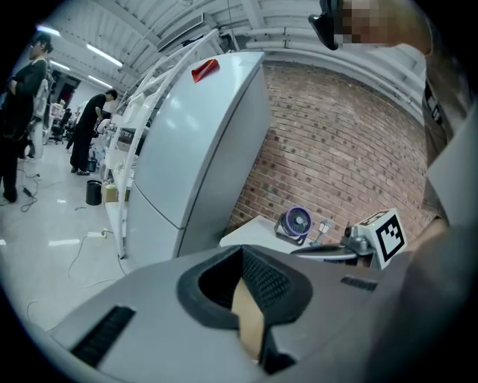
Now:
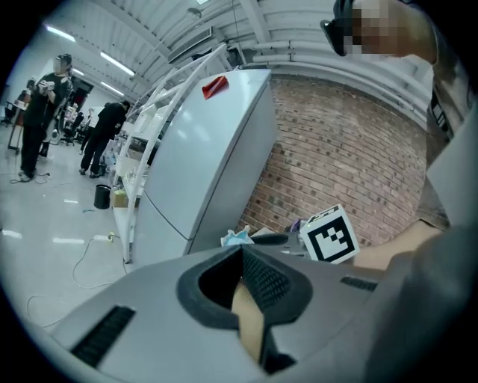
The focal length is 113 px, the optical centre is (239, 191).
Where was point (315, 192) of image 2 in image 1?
[310, 179]
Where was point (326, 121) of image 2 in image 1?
[322, 108]
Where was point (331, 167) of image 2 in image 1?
[327, 154]
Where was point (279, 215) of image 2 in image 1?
[274, 202]
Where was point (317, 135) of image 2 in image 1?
[312, 121]
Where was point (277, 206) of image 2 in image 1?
[272, 193]
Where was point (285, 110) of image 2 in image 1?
[279, 96]
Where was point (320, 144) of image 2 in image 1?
[315, 131]
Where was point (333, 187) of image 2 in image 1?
[328, 174]
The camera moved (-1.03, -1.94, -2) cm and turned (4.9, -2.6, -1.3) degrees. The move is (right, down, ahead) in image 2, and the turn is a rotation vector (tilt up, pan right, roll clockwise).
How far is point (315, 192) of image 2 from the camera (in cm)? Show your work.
Match in image 1: (310, 179)
Lens distortion: too large to triangulate
Depth by eye ≈ 75.5 cm
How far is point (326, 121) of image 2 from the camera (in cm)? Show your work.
Match in image 1: (322, 108)
Lens distortion: too large to triangulate
Depth by eye ≈ 76.7 cm
